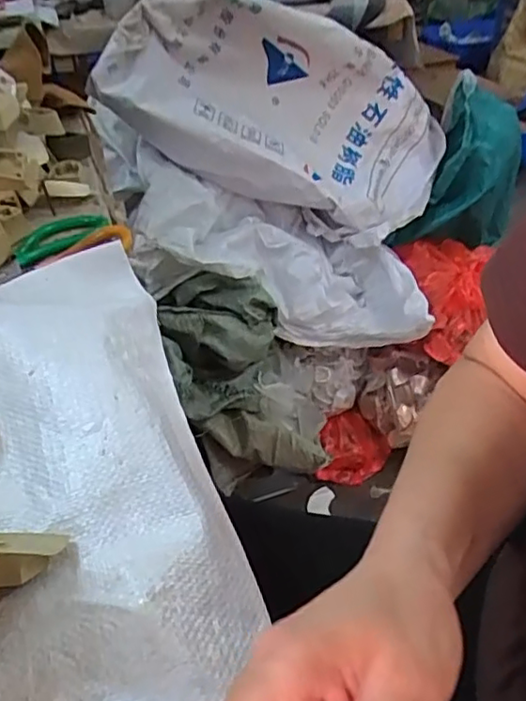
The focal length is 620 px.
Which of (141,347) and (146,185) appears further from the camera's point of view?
(146,185)

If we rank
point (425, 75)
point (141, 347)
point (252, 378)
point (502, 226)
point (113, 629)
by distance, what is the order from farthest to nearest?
point (425, 75) → point (502, 226) → point (252, 378) → point (141, 347) → point (113, 629)

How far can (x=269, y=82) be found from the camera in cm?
126.3

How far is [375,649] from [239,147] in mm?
1071

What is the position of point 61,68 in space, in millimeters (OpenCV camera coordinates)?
(-451, -631, 1417)

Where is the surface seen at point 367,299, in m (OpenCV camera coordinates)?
(0.208, -0.101, 1.226)

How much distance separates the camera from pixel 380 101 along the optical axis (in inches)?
52.60

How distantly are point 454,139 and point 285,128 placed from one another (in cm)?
43.6

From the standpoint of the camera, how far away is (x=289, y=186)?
3.895 feet

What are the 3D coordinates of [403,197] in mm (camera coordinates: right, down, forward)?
(299, -324, 1319)

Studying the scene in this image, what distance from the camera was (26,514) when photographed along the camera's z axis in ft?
1.130

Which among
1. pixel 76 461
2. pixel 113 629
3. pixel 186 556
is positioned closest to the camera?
pixel 113 629

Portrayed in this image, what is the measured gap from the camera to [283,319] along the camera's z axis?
1.161 meters

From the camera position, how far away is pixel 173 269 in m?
1.037

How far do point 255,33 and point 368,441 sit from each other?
2.737 feet

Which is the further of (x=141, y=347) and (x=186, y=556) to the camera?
(x=141, y=347)

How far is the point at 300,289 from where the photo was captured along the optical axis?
1163 mm

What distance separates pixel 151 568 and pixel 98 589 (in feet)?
0.087

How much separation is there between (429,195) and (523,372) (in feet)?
3.585

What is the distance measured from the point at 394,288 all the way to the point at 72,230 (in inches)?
27.65

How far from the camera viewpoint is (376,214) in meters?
1.233

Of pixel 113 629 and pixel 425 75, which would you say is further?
pixel 425 75

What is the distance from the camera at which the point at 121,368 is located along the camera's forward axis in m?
0.425
